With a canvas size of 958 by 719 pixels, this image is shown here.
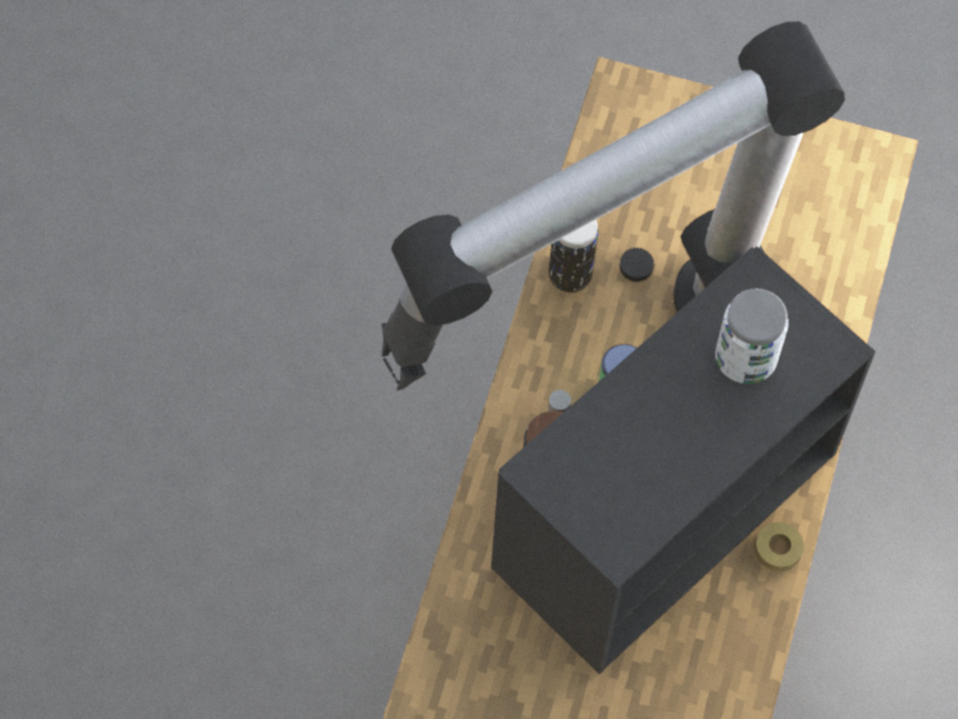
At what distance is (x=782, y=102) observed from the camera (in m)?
3.107

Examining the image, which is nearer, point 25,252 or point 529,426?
point 529,426

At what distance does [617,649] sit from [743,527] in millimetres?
260

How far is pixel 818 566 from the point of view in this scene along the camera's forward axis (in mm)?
4222

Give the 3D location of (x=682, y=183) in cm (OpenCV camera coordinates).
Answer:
(31.0, -26.9, 377.1)

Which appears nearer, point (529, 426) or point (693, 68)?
point (529, 426)

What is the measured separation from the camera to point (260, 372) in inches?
171.47

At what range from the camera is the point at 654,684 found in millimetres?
3423

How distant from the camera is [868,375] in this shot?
14.375ft

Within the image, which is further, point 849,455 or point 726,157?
point 849,455

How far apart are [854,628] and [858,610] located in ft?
0.110

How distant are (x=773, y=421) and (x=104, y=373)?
1533 millimetres

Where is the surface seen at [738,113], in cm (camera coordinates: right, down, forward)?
(33.0, -31.2, 313.6)

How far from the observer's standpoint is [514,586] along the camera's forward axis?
346.2cm

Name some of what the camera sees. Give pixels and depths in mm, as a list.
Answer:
- jar (574, 259): 3583 mm
- cylinder (559, 400): 3569 mm

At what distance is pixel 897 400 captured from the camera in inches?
171.72

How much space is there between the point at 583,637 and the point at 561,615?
0.140 feet

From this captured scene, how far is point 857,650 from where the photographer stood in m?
4.158
